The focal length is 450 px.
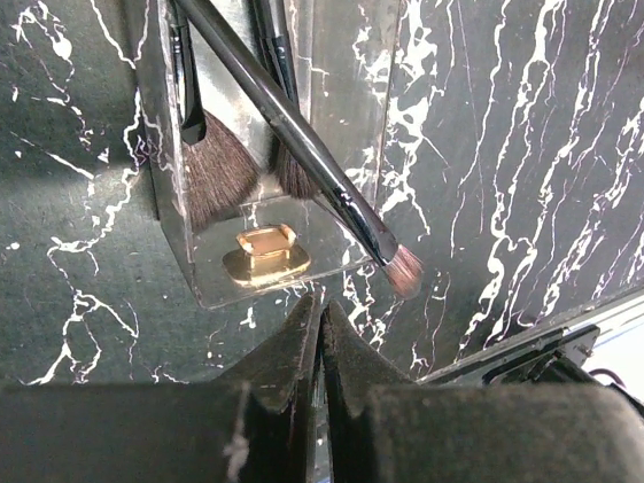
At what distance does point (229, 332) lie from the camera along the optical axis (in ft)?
0.860

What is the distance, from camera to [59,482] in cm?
2.9

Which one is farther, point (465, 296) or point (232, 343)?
point (465, 296)

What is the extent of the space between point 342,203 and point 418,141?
11.3 centimetres

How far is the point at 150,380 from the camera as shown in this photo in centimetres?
25.0

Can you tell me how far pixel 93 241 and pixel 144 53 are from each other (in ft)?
0.276

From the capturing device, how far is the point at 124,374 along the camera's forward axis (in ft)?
0.787

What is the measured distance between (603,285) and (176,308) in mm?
482

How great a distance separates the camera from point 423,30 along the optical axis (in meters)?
0.231

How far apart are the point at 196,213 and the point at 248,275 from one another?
45 mm

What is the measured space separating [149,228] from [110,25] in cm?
8.6

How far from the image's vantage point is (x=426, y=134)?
10.45 inches

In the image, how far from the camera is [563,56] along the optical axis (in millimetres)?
292

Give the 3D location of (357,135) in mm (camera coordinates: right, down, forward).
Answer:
(19, -56, 242)

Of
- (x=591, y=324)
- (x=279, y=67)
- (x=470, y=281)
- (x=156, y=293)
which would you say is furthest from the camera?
(x=591, y=324)

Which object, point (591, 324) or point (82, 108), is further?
point (591, 324)

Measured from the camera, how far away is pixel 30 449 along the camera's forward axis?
0.030m

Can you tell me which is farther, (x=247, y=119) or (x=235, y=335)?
(x=235, y=335)

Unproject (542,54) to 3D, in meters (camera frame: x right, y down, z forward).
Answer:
(0.139, -0.118, 0.282)

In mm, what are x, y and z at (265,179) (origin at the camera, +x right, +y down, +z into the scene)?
(-28, -31, 227)

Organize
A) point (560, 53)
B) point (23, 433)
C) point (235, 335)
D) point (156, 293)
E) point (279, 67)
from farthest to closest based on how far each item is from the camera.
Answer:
point (560, 53), point (235, 335), point (156, 293), point (279, 67), point (23, 433)

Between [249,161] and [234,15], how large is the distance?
0.063 meters

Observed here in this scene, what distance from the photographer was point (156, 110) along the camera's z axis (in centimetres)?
16.8
